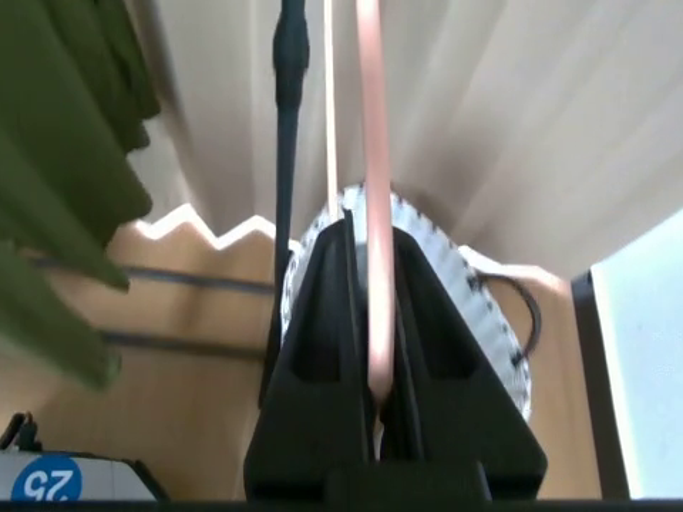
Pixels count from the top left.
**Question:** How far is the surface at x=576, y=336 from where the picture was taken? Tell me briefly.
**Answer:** Estimated at 1182 mm.

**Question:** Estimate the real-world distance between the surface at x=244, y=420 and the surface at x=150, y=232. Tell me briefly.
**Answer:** About 499 mm, straight-line.

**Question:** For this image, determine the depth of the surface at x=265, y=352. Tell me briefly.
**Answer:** Its depth is about 1044 mm.

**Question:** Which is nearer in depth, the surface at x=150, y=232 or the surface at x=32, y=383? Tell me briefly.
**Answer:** The nearer one is the surface at x=32, y=383.

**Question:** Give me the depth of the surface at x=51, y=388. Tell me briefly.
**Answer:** Looks like 948 mm.

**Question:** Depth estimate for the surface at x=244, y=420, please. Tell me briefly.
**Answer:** 980 mm or so.

